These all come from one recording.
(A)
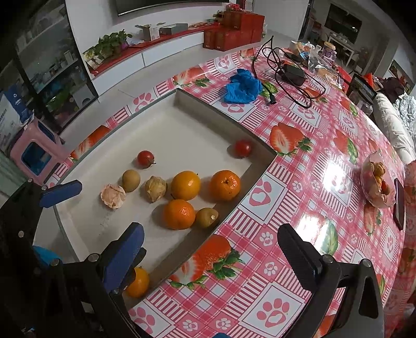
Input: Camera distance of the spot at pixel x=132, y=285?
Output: In camera coordinates, the spot at pixel x=132, y=285 has a depth of 12.5 centimetres.
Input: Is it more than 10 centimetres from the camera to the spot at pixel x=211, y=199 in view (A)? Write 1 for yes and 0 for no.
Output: 1
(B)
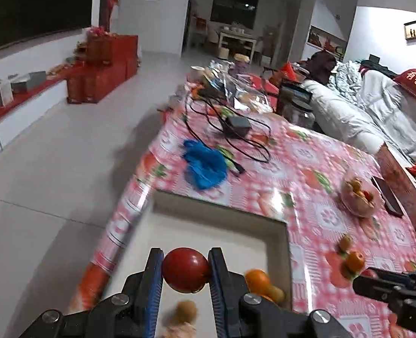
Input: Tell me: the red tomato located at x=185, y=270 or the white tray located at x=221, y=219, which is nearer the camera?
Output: In the depth comparison of the red tomato located at x=185, y=270 and the white tray located at x=221, y=219, the closer one is the red tomato.
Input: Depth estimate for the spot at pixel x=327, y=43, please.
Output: Seen from the camera, the spot at pixel x=327, y=43 lies at a depth of 394.5 centimetres.
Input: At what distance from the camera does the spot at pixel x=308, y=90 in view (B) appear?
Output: The distance between the lens and the spot at pixel x=308, y=90 in view (B) is 234.5 centimetres.
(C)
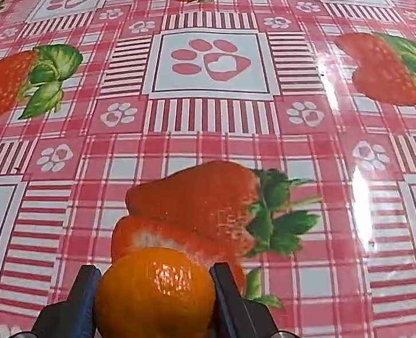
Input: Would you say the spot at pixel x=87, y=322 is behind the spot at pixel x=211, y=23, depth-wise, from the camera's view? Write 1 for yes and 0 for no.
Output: 0
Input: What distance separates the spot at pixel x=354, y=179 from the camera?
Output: Seen from the camera, the spot at pixel x=354, y=179 lies at a depth of 15.3 centimetres.
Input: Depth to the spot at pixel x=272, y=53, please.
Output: The camera is separated from the spot at pixel x=272, y=53 by 21.2 centimetres.
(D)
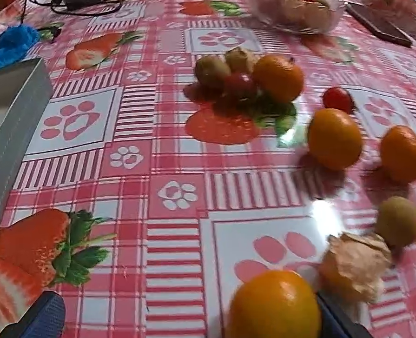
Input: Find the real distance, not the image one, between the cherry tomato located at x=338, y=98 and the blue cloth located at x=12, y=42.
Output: The straight-line distance between the cherry tomato located at x=338, y=98 and the blue cloth located at x=12, y=42 is 38.0 centimetres.
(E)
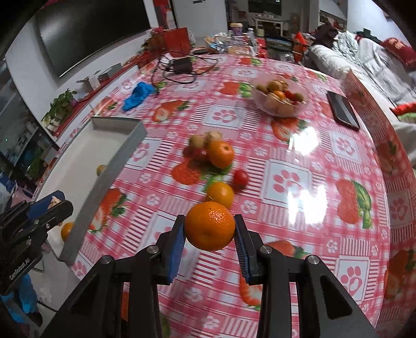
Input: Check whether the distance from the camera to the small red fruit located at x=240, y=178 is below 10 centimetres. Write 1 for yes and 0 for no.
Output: 0
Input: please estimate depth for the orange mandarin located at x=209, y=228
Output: The camera sees the orange mandarin located at x=209, y=228 at a depth of 9.5 centimetres.
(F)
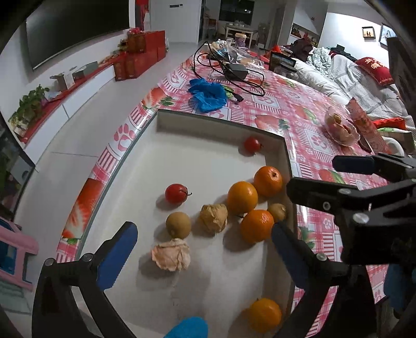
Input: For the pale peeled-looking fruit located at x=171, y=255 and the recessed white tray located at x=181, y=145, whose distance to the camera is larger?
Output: Comparing the pale peeled-looking fruit located at x=171, y=255 with the recessed white tray located at x=181, y=145, the object at greater depth is the recessed white tray.
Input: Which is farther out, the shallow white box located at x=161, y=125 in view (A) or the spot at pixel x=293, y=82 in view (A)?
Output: Of the shallow white box located at x=161, y=125 in view (A) and the spot at pixel x=293, y=82 in view (A), the more remote from the camera is the spot at pixel x=293, y=82 in view (A).
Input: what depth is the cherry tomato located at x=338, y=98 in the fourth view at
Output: The camera sees the cherry tomato located at x=338, y=98 in the fourth view at a depth of 17.8 centimetres.
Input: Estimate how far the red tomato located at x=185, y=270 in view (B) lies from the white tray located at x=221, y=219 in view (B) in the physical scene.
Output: The actual distance between the white tray located at x=221, y=219 in view (B) and the red tomato located at x=185, y=270 in view (B) is close to 25.0 centimetres.
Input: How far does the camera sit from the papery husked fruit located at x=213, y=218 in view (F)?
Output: Measured from the camera, the papery husked fruit located at x=213, y=218 in view (F) is 15.2 centimetres away.
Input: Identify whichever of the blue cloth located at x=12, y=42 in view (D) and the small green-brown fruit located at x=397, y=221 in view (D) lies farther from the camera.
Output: Checking the blue cloth located at x=12, y=42 in view (D) against the small green-brown fruit located at x=397, y=221 in view (D), the farther from the camera turns out to be the blue cloth.
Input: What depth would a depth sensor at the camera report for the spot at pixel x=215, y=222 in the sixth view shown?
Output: From where the picture was taken, the spot at pixel x=215, y=222 in the sixth view shown is about 15.1 centimetres away.
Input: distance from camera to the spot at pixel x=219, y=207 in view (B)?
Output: The spot at pixel x=219, y=207 in view (B) appears at a camera distance of 33.6 centimetres.
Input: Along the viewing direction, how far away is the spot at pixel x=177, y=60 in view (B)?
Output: The distance between the lens and the spot at pixel x=177, y=60 in view (B) is 391.6 centimetres.
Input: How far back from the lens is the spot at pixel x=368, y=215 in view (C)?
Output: Judging by eye, the spot at pixel x=368, y=215 in view (C) is 14.2 centimetres from the camera.
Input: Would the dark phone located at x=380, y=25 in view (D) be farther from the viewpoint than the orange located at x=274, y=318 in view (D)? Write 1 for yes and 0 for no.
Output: 1
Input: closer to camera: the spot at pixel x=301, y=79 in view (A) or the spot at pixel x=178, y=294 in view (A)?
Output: Weighing the spot at pixel x=301, y=79 in view (A) against the spot at pixel x=178, y=294 in view (A) for camera distance, the nearer is the spot at pixel x=178, y=294 in view (A).
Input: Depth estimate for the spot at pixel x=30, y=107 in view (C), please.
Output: The range from the camera to the spot at pixel x=30, y=107 in view (C) is 19.4 centimetres.
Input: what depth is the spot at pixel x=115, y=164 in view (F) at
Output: Relative to the camera, the spot at pixel x=115, y=164 in view (F) sits at a depth of 19.6 centimetres.
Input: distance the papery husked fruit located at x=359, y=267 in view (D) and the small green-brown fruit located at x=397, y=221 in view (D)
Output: Straight-line distance, the papery husked fruit located at x=359, y=267 in view (D) to the small green-brown fruit located at x=397, y=221 in view (D): 3.9 centimetres.
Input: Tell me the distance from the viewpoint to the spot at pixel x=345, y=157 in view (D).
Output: The spot at pixel x=345, y=157 in view (D) lies at roughly 14.6 centimetres from the camera.
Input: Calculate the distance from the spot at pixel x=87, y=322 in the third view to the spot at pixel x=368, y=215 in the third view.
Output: The real-world distance between the spot at pixel x=87, y=322 in the third view and the spot at pixel x=368, y=215 in the third view is approximately 11.8 centimetres.
